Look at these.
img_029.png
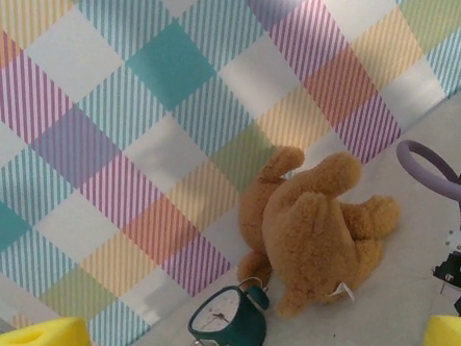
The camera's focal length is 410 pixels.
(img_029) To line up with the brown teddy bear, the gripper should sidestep right.
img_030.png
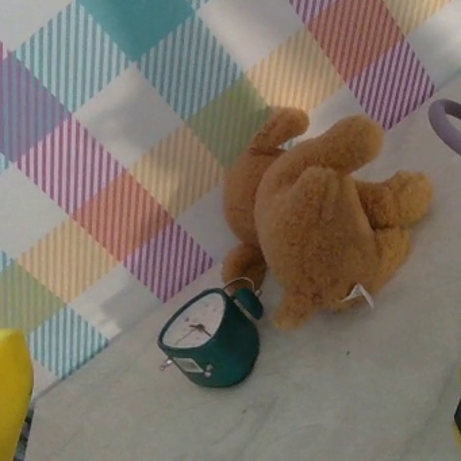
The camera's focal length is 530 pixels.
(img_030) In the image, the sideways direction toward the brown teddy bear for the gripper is right.
